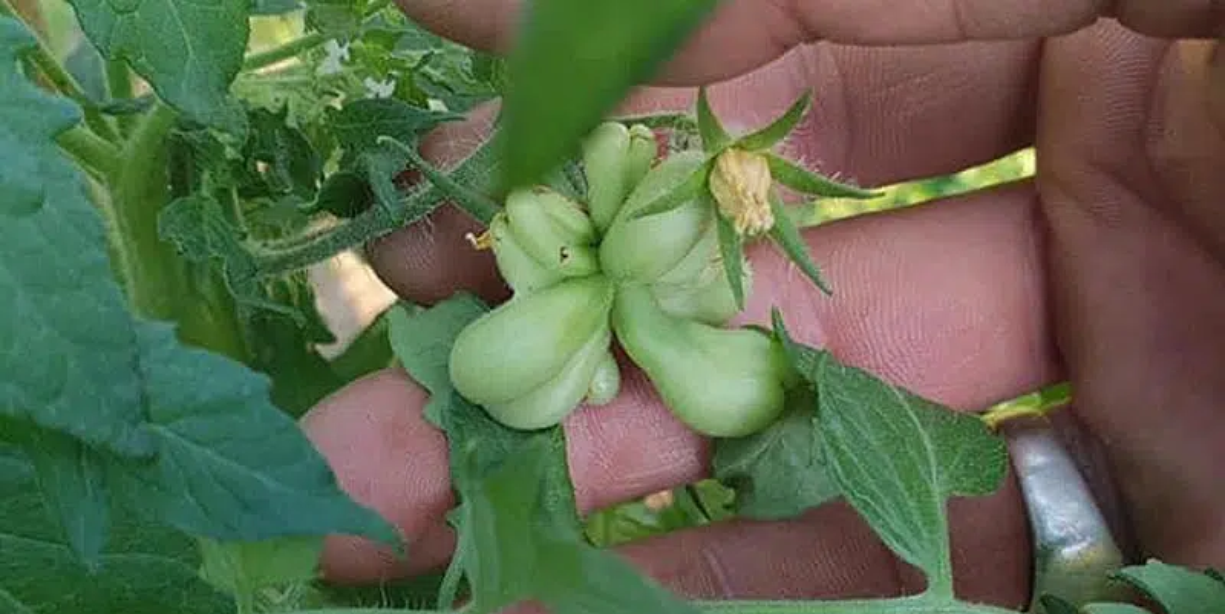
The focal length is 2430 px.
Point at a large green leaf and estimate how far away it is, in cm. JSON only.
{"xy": [898, 458], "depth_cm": 26.6}
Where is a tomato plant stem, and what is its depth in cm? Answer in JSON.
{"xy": [155, 254], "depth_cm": 31.1}
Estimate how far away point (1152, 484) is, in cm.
32.8
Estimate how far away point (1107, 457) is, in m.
0.334
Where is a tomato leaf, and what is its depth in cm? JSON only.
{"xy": [228, 455], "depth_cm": 21.0}
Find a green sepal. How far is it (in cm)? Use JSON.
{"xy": [813, 181], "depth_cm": 24.9}
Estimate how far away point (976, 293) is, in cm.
34.0
